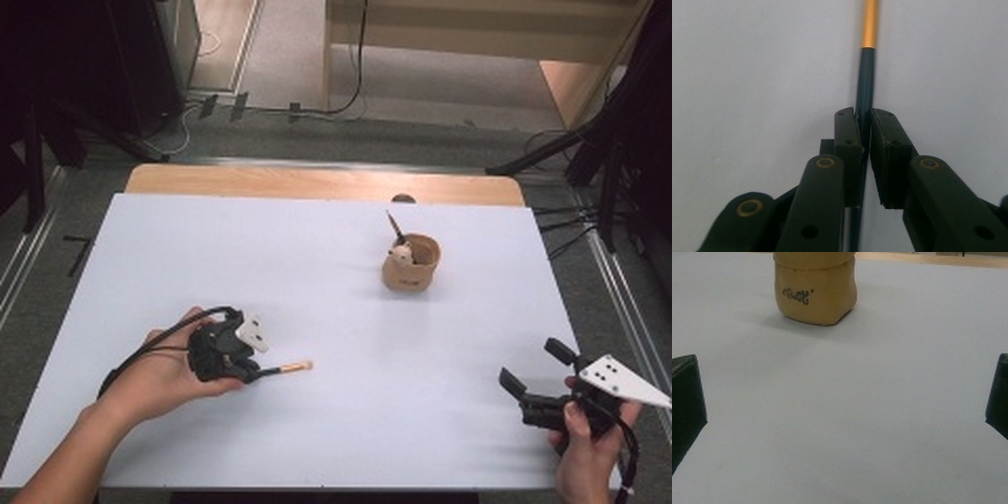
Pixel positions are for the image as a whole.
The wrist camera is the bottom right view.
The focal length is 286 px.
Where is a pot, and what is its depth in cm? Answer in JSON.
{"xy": [814, 276], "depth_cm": 25.7}
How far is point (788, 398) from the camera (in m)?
0.211
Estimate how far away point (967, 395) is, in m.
0.189
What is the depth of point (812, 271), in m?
0.254
